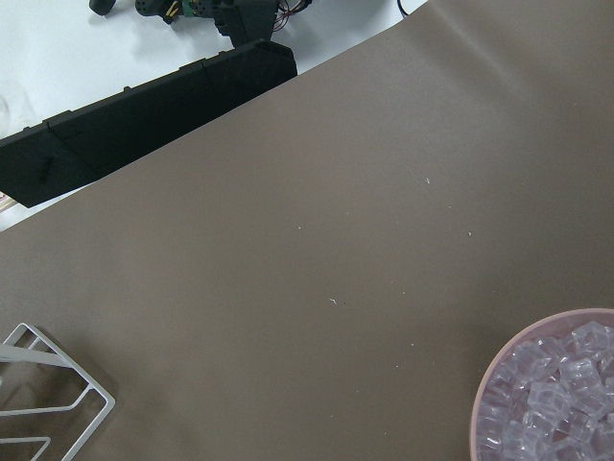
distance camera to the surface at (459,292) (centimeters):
43.3
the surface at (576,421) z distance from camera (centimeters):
34.4
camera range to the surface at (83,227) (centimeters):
49.8
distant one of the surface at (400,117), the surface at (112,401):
surface at (400,117)
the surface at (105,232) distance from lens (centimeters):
49.3
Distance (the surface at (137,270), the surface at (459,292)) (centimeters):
33.0
